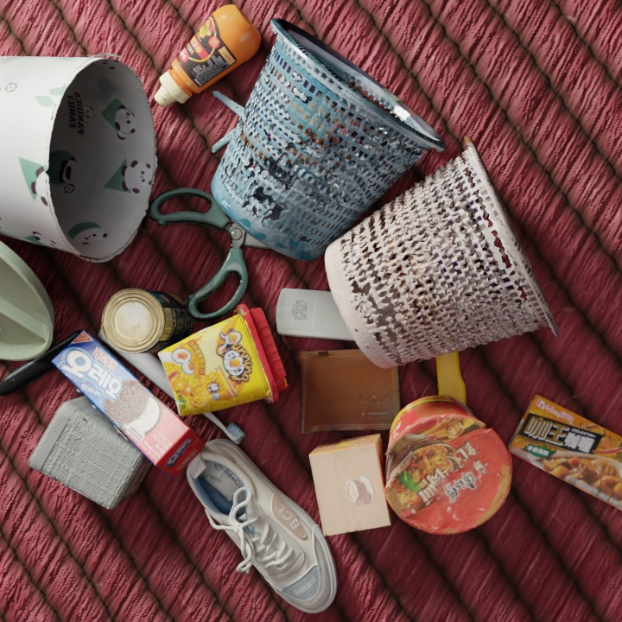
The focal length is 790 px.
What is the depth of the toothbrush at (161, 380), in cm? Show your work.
Edges: (102, 331), (238, 442)
Actual size across the line of sight ≈ 21.7 cm
Size in the image = sqrt((238 - 102)^2 + (442 - 331)^2) = 176 px
Distance = focal length * actual size / size in the image = 790 * 21.7 / 176 = 97.4 cm
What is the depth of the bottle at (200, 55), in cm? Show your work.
Edges: (155, 101), (248, 20)
Actual size across the line of sight ≈ 15.0 cm
Size in the image = sqrt((248 - 155)^2 + (101 - 20)^2) = 123 px
Distance = focal length * actual size / size in the image = 790 * 15.0 / 123 = 96.3 cm
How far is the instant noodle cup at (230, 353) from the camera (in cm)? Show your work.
Edges: (170, 383), (276, 346)
Actual size across the line of sight ≈ 13.0 cm
Size in the image = sqrt((276 - 170)^2 + (383 - 346)^2) = 112 px
Distance = focal length * actual size / size in the image = 790 * 13.0 / 112 = 91.7 cm
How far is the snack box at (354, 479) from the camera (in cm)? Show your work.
Edges: (344, 439), (360, 531)
Actual size across the line of sight ≈ 10.7 cm
Size in the image = sqrt((360 - 344)^2 + (531 - 439)^2) = 93 px
Distance = focal length * actual size / size in the image = 790 * 10.7 / 93 = 90.9 cm
